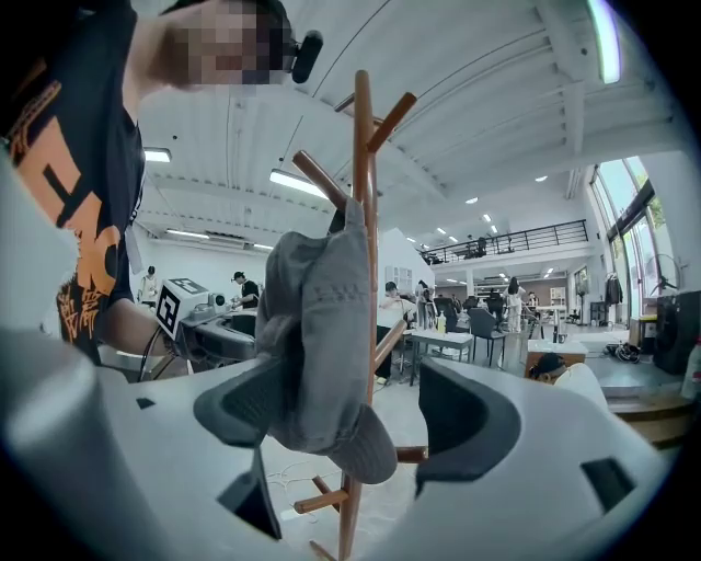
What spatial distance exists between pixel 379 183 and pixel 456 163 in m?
1.09

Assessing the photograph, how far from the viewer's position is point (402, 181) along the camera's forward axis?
83.76 inches

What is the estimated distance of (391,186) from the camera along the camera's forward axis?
227.1cm

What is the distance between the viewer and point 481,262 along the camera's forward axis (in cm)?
478.4

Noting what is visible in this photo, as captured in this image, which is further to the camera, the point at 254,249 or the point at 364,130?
the point at 254,249

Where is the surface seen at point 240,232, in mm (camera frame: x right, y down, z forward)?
(-2751, -1144, 3634)

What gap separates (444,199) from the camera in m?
2.20

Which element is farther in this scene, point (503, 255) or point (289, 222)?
point (503, 255)

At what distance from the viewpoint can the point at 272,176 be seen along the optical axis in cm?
165.6

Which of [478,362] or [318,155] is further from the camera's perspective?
[478,362]

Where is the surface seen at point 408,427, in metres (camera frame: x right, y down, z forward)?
(0.613, 1.581, 1.336)

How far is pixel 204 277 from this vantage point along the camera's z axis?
3438 millimetres

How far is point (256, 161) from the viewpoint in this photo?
1.74 metres

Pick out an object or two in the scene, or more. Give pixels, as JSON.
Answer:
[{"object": "cap", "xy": [319, 328]}]

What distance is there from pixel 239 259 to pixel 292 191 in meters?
2.64

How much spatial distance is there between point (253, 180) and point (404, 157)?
2.18m

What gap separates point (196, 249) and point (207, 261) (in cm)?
44.6

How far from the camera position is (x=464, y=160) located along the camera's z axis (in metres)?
1.54
